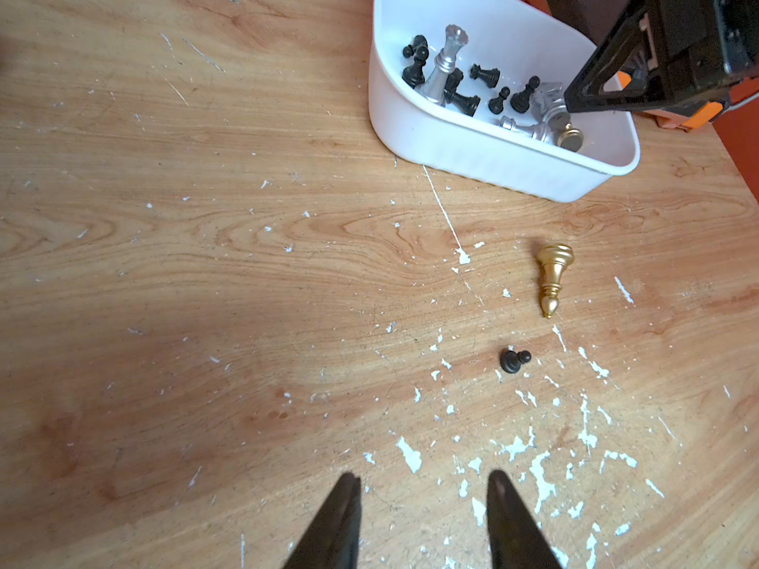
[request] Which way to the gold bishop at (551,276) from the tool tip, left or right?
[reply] right
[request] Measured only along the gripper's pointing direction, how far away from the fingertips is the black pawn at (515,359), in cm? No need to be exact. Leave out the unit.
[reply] 14
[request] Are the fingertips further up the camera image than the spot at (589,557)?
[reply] yes
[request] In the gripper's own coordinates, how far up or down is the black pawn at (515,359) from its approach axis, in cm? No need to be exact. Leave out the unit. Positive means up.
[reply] -7
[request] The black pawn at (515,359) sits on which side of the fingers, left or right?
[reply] right
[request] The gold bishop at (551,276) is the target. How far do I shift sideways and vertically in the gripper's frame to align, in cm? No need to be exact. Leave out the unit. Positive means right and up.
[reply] (11, -3)
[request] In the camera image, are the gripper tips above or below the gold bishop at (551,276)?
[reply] below
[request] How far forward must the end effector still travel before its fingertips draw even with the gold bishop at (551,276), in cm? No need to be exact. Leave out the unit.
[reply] 20
